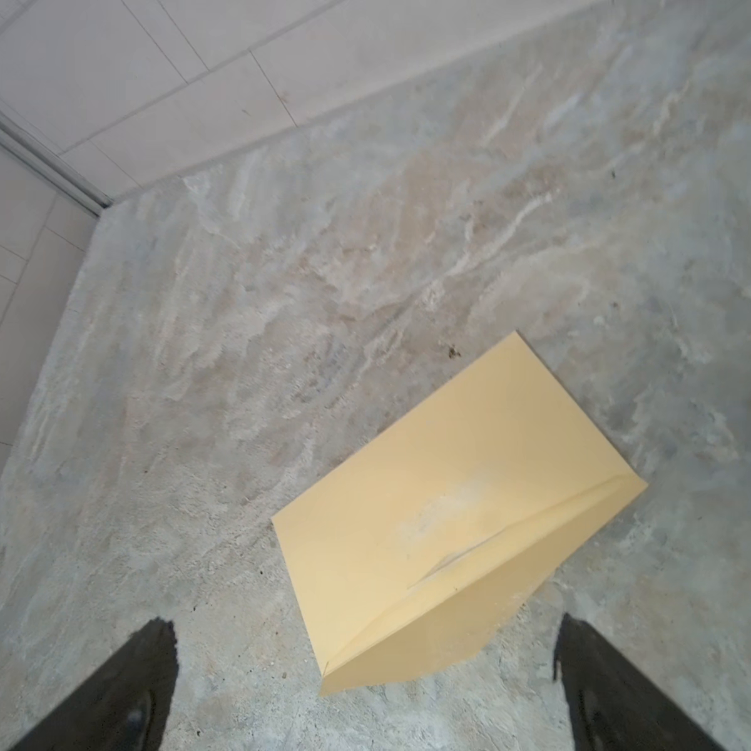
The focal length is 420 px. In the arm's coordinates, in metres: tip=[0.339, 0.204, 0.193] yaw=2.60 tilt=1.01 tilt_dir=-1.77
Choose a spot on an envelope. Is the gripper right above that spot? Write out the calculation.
Envelope: at (434, 530)
Spot straight below the gripper: (508, 631)
Offset right in the image: about -0.038 m
Offset up in the image: about 0.053 m
Image right, in the arm's axes = (cos(yaw), sin(yaw)) = (cos(2.60), sin(2.60)) = (-0.857, 0.516)
Image up, in the arm's axes = (-sin(yaw), cos(yaw)) = (-0.516, -0.857)
Move = offset right * image right + offset up * image up = -0.038 * (-0.857, 0.516) + 0.053 * (-0.516, -0.857) = (0.005, -0.065) m
Goal = tip + move = (0.339, 0.204) + (0.005, -0.065) = (0.344, 0.139) m
Length of the move = sqrt(0.005^2 + (-0.065)^2) = 0.065 m
Lined up (within 0.02 m)? 0.065 >= 0.02, so no
